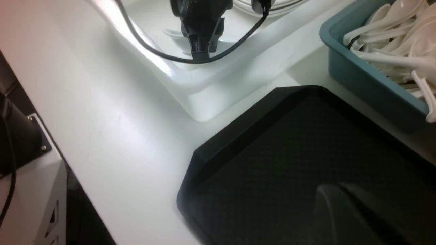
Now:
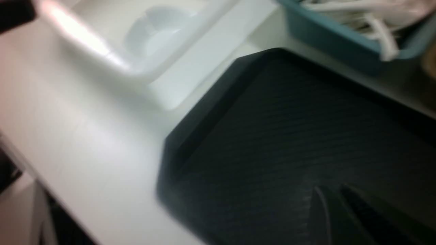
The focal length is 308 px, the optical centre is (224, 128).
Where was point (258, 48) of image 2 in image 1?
[296, 82]
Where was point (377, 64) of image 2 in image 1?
[415, 123]
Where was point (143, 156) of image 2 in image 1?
[169, 162]
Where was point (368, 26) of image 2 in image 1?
[410, 83]
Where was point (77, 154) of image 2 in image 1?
[105, 147]
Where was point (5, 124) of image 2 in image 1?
[41, 103]
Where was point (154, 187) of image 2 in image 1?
[175, 195]
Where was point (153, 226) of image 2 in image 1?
[167, 233]
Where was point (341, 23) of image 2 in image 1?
[385, 76]
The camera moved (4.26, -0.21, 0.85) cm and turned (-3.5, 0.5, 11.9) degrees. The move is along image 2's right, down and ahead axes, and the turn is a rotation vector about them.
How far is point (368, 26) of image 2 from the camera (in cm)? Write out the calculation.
Match in image 1: (410, 83)
Lens distortion: small
With the camera's turn undone = (410, 83) rotated by (3.5, -0.5, -11.9) degrees = (394, 26)
Disparity in x = 394 - 368 = 26 px
Pixels from centre = 394 - 224 = 170 px
Depth = (focal length * move right - pixels from centre * move ahead) / disparity = (308 * 4.26 - 170 * 0.85) / 26 = (1312.08 - 144.5) / 26 = 1167.58 / 26 = 44.9 cm
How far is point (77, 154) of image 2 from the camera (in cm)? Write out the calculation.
Match in image 1: (105, 147)
Lens distortion: small
With the camera's turn undone = (105, 147) rotated by (3.5, -0.5, -11.9) degrees = (107, 153)
Disparity in x = 107 - 77 = 30 px
Pixels from centre = 107 - 224 = -117 px
Depth = (focal length * move right - pixels from centre * move ahead) / disparity = (308 * 4.26 - (-117) * 0.85) / 30 = (1312.08 - (-99.45)) / 30 = 1411.53 / 30 = 47.1 cm
